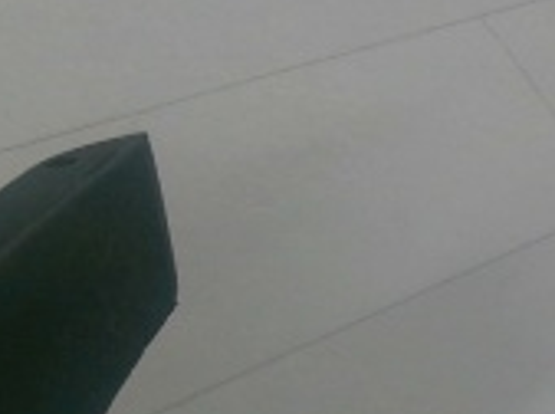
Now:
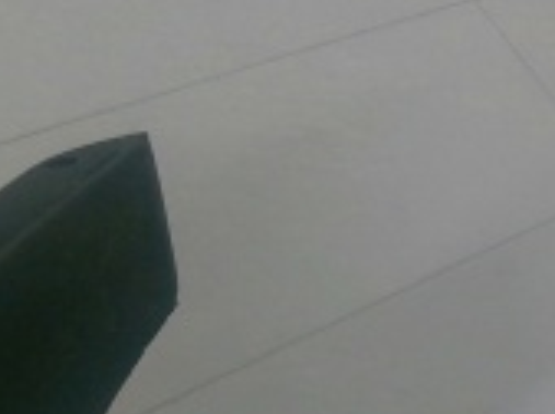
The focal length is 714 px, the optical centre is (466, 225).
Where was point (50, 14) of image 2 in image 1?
[63, 23]
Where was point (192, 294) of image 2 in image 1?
[194, 299]
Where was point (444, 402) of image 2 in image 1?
[446, 411]
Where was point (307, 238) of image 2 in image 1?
[312, 246]
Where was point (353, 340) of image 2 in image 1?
[356, 347]
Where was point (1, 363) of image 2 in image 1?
on the gripper
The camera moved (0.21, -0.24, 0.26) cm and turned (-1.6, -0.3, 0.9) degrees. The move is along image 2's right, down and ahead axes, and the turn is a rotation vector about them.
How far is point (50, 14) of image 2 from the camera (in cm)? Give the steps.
In image 1: (63, 23)
Lens distortion: small
With the camera's turn undone = (63, 23) rotated by (1.6, 0.3, -0.9) degrees = (61, 8)
Parallax in x = 61 - 50 = 11 px
Pixels from centre = 61 - 466 = -405 px
Depth = (focal length · move right - pixels from centre · move ahead) / parallax = (714 · 0.21 - (-405) · 0.26) / 11 = (149.94 - (-105.3)) / 11 = 255.24 / 11 = 23.2 cm
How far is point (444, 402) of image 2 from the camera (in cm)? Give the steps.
In image 1: (446, 411)
Lens distortion: small
With the camera's turn undone = (446, 411) rotated by (1.6, 0.3, -0.9) degrees = (453, 390)
Parallax in y = 390 - 402 = -12 px
Pixels from centre = 390 - 225 = 165 px
Depth = (focal length · move down - pixels from centre · move ahead) / parallax = (714 · (-0.24) - 165 · 0.26) / (-12) = (-171.36 - 42.9) / (-12) = -214.26 / (-12) = 17.9 cm
